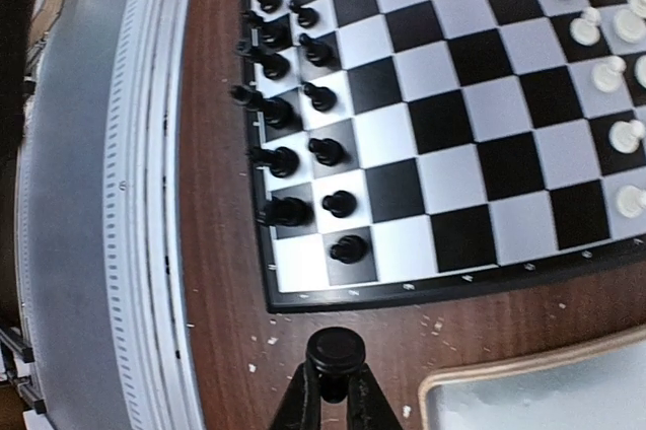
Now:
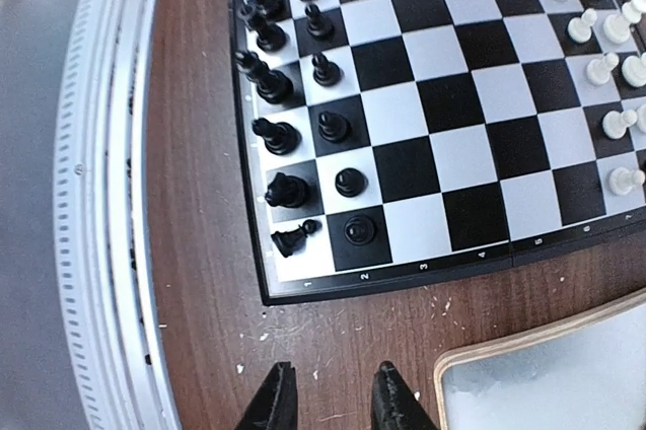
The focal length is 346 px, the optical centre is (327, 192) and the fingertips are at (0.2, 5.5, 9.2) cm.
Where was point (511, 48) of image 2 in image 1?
[506, 59]
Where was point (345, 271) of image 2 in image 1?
[336, 287]
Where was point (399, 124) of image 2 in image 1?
[388, 146]
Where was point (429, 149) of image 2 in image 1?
[417, 171]
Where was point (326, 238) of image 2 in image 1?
[321, 255]
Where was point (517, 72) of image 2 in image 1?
[512, 85]
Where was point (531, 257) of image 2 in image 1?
[522, 282]
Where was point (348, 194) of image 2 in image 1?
[339, 215]
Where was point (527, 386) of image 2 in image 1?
[520, 414]
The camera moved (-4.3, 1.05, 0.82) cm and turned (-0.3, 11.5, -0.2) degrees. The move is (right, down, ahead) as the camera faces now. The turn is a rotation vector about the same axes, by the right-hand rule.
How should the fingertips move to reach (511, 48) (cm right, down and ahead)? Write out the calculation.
Same point in image 1: (506, 59)
Lens distortion: too large to triangulate
Depth ≈ 16.9 cm
Right of the camera ≈ 10.7 cm
Down from the camera ≈ -8.4 cm
Offset = (right, down, depth) - fingertips = (10.7, -8.4, 16.9) - (0.2, 5.5, 9.2) = (10.5, -13.9, 7.7) cm
Between the fingers? no
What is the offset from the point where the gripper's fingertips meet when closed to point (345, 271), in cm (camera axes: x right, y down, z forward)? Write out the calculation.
Same point in image 1: (336, 287)
Lens distortion: small
With the camera's turn undone = (336, 287) rotated by (0.3, -11.5, 0.2) degrees = (266, 286)
Disparity in x = 266 - 345 = -79 px
Pixels from centre = 266 - 327 = -61 px
Depth = (focal length × move right - pixels from centre × move ahead) / disparity = (346 × (-4.3) - (-61) × 0.82) / (-79) = (-1487.8 - (-50.02)) / (-79) = -1437.78 / (-79) = 18.2 cm
Right of the camera = (x - centre x) × depth / focal length = (345 - 327) × 18.2 / 346 = 0.9 cm
Down from the camera = (y - centre y) × depth / focal length = (271 - 192) × 18.2 / 346 = 4.2 cm
Offset = (right, down, depth) - fingertips = (0.9, 4.2, 18.2) - (0.2, 5.5, 9.2) = (0.7, -1.3, 9.0) cm
Between the fingers? no
